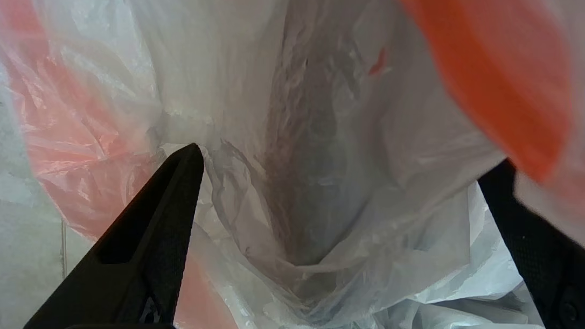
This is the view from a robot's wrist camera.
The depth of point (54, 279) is 41.3 cm.
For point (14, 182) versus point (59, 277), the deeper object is point (59, 277).
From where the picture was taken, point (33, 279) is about 40.9 cm away.
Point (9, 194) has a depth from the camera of 35.3 cm.
